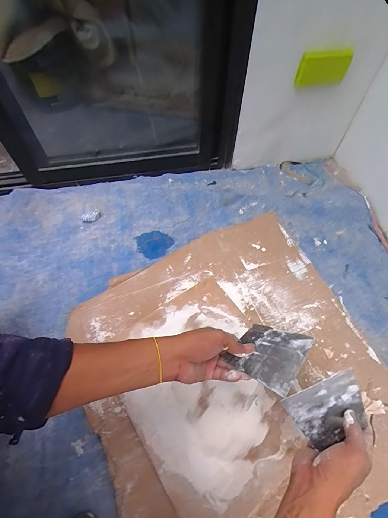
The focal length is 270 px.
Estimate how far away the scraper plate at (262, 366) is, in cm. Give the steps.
Edges: (221, 352), (290, 388)
Real size ~ 11.6 cm
Size in the image = sqrt((290 - 221)**2 + (388 - 352)**2) = 78 px
Depth = focal length * real size / size in the image = 270 * 11.6 / 78 = 40.2 cm
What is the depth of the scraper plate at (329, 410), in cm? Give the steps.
Edges: (294, 422), (360, 390)
Real size ~ 10.1 cm
Size in the image = sqrt((360 - 294)**2 + (422 - 390)**2) = 73 px
Depth = focal length * real size / size in the image = 270 * 10.1 / 73 = 37.4 cm
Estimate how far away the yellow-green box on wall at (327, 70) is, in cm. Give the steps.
Edges: (296, 70), (349, 65)
Real size ~ 13.5 cm
Size in the image = sqrt((349 - 296)**2 + (70 - 65)**2) = 53 px
Depth = focal length * real size / size in the image = 270 * 13.5 / 53 = 68.8 cm
